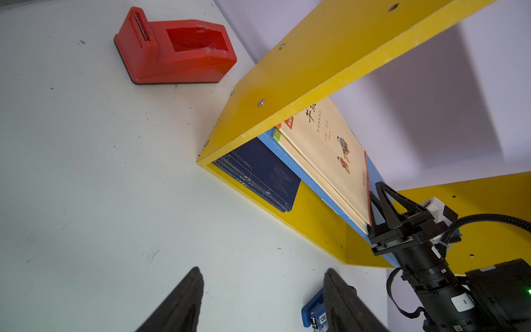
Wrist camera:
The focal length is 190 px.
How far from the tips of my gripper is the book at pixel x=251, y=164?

approx. 9.7 in

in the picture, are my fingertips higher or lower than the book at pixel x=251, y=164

lower

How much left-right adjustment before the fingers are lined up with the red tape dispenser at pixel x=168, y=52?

left 4.9 in

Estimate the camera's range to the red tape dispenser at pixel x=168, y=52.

approx. 9.7 in

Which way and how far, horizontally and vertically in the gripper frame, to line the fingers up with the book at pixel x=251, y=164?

left 0.8 in, down 2.2 in

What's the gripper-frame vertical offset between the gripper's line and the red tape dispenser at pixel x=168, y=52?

up 4.2 in

